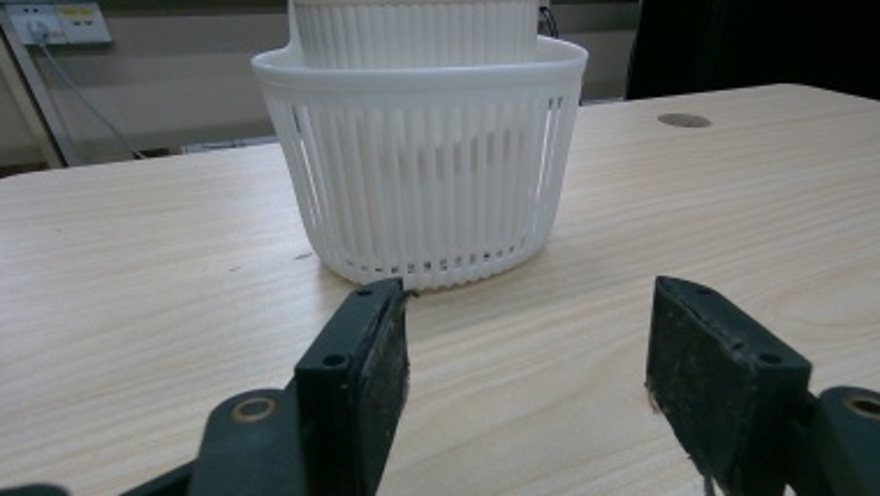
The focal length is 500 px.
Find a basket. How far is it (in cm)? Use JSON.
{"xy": [424, 149], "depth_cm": 20.4}
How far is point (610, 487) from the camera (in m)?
0.150
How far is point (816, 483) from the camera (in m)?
0.063
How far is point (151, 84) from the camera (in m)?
1.245
